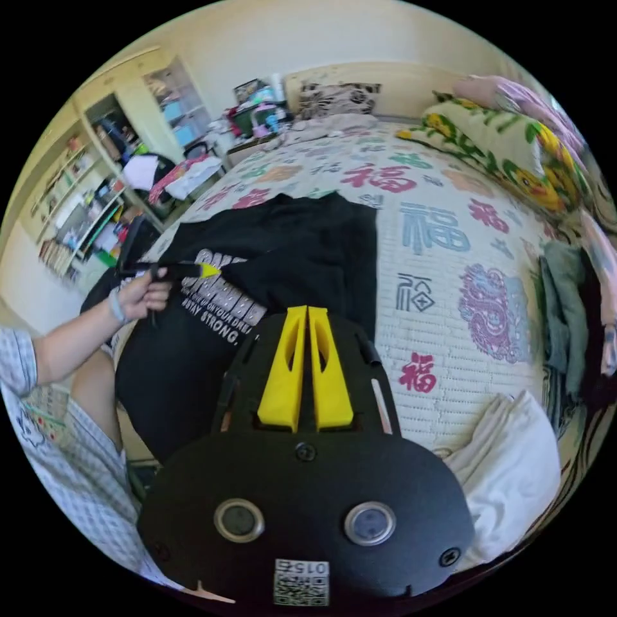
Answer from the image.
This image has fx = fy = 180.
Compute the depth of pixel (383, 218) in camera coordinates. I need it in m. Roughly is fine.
~0.29 meters
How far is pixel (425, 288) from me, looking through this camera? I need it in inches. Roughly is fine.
~8 inches
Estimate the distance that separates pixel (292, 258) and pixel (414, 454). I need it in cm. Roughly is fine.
~27 centimeters
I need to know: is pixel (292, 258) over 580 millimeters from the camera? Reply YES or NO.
NO
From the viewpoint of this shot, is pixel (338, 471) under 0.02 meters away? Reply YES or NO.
NO
